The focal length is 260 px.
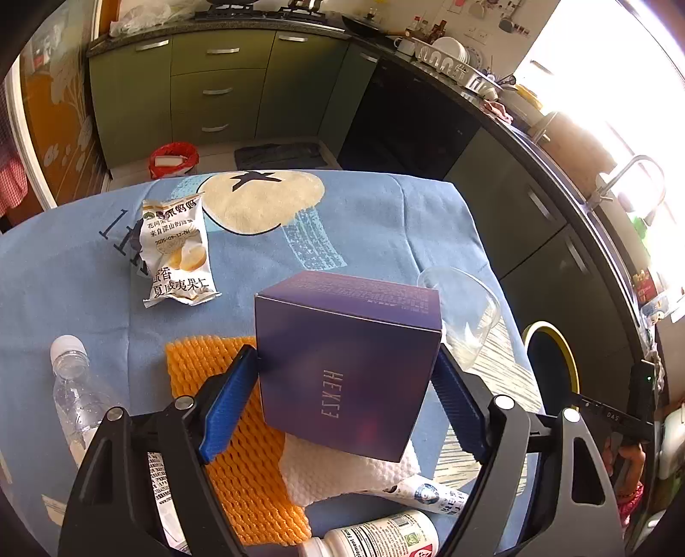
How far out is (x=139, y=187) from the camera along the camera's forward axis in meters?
0.183

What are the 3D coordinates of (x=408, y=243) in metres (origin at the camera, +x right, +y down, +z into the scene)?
(0.071, -0.041, 0.268)

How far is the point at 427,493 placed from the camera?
12.5cm

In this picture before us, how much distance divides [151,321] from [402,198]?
269 millimetres

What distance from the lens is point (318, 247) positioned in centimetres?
22.9

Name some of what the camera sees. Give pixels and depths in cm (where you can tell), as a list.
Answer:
- white tube [428,493]: 12.5 cm
- clear cup [467,313]
- cloth-covered table [385,223]: 26.4 cm
- orange foam net [240,471]
- clear bottle [77,399]
- purple box [347,360]: 9.6 cm

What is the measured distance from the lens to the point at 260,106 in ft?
3.617

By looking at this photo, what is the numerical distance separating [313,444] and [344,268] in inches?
5.78

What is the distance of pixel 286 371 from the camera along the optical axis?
0.105m

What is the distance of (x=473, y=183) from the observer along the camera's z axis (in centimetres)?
74.6

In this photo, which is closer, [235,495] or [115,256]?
[235,495]

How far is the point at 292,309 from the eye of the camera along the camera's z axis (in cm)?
9.7

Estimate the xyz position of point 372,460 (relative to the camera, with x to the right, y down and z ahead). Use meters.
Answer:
(0.017, 0.096, 0.117)

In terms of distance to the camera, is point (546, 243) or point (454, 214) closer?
point (454, 214)

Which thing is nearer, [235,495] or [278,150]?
[235,495]

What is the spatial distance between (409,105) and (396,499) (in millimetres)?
1123

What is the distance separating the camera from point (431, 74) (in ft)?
2.319

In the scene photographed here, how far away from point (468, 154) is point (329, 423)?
2.923 feet
